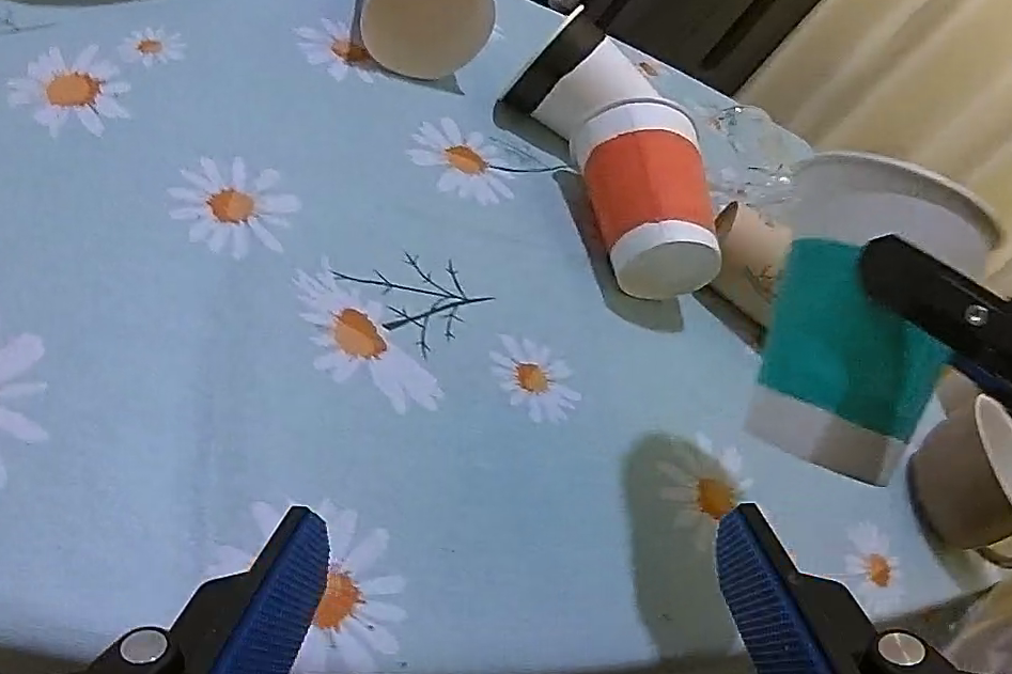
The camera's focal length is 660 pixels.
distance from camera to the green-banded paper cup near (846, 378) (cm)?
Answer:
~17.3 cm.
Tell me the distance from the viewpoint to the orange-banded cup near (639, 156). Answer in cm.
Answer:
~32.2 cm.
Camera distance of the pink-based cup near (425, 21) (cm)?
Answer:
~33.1 cm.
